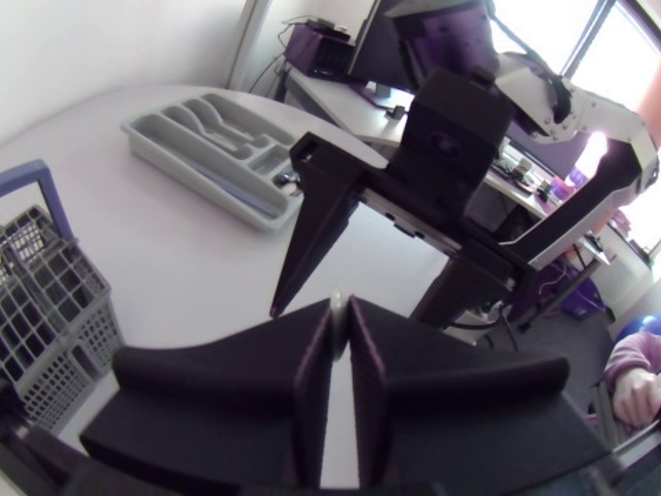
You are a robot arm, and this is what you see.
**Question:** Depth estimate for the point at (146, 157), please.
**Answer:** 47.3 cm

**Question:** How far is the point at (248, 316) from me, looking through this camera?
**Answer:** 37.7 cm

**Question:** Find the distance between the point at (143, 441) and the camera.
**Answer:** 2.9 cm

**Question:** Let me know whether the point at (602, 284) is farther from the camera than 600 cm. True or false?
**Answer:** false

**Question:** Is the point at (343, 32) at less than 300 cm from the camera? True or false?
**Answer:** true

